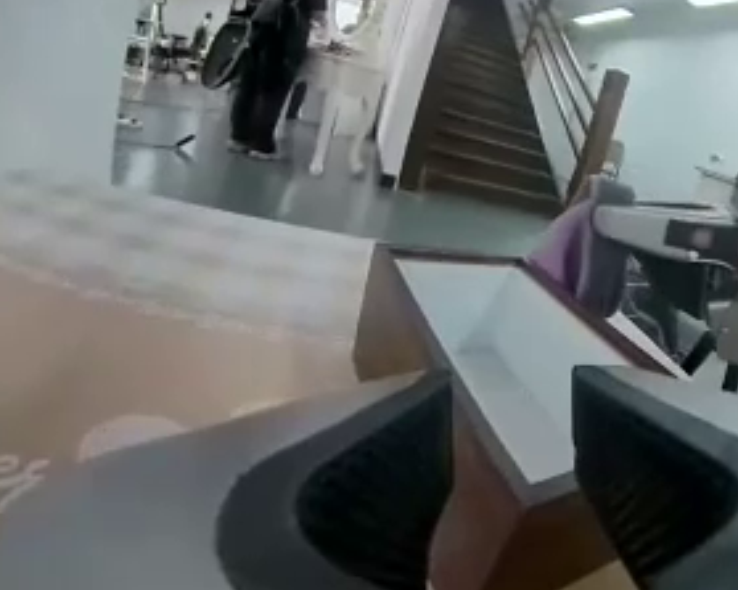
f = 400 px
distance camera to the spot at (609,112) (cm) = 237.0
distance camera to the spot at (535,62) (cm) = 370.0
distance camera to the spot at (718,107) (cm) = 230.7
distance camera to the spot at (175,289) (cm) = 36.1
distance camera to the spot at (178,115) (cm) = 323.7
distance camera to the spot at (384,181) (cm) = 273.0
